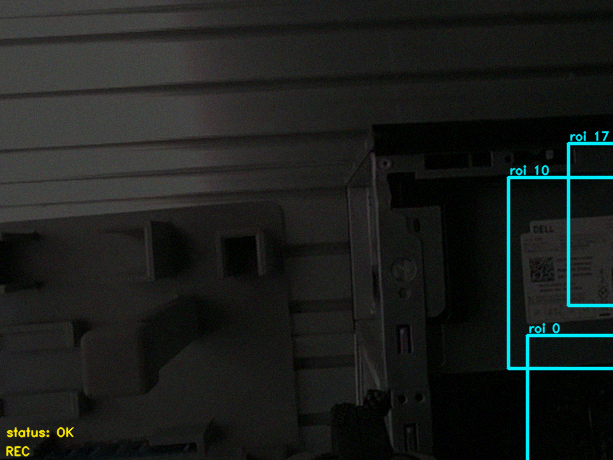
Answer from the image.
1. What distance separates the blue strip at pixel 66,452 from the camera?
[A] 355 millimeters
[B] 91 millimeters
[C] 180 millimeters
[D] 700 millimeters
[A]
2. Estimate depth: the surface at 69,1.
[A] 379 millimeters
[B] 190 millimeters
[A]
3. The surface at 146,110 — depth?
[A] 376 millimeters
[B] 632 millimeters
[A]
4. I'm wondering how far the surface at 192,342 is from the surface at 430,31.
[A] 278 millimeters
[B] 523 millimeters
[A]
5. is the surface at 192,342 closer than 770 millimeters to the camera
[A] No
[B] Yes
[B]
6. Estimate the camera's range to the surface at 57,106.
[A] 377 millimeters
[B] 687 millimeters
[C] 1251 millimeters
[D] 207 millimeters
[A]
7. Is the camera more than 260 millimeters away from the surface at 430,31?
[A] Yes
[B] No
[A]
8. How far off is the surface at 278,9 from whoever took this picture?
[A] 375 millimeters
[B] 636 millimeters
[A]
